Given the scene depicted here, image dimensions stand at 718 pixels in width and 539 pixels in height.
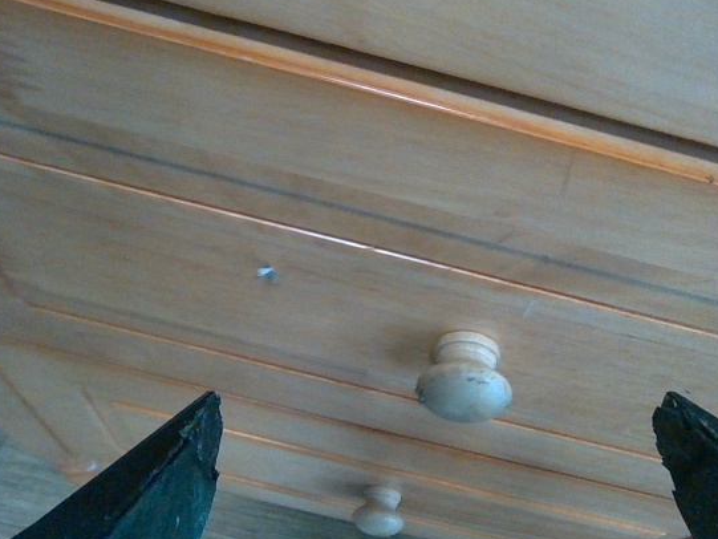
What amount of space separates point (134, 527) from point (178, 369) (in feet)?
0.426

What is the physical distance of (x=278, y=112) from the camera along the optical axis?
102mm

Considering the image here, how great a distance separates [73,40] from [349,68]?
5.1 cm

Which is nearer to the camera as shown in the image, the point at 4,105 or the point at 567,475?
the point at 4,105

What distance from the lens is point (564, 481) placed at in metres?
0.205

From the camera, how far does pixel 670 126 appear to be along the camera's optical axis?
3.53 inches

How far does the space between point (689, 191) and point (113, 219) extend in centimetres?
13.0

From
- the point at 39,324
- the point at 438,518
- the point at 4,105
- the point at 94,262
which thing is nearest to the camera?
the point at 4,105

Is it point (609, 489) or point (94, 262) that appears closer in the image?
point (94, 262)

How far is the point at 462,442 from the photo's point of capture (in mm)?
195

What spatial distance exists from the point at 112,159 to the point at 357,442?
14.7 cm

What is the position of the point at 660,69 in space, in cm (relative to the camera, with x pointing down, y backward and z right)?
(-3.2, -8.3, 4.8)

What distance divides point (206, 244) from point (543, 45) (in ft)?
0.297

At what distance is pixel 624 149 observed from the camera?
0.093 meters

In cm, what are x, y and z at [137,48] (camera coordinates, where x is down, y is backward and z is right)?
(-4.0, -9.8, -4.0)

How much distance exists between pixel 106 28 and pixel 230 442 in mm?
196

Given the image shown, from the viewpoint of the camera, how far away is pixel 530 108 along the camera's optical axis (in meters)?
0.094

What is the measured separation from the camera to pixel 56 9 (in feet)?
0.315

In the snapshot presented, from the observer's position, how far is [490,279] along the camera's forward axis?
0.124m

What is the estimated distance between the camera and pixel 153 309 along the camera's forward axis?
0.543ft

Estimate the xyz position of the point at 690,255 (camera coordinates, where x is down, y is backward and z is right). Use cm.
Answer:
(-0.3, -10.6, 6.9)

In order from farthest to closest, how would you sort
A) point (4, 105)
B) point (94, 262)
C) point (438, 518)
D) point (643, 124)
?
point (438, 518), point (94, 262), point (4, 105), point (643, 124)

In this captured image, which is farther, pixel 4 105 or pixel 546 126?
pixel 4 105
